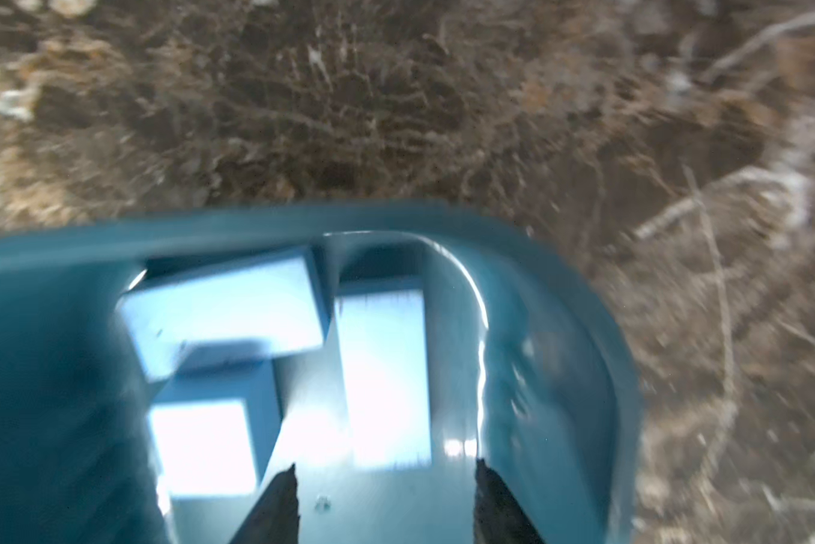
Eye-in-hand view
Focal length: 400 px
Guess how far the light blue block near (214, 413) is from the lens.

approx. 0.12 metres

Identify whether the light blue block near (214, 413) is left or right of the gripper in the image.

left

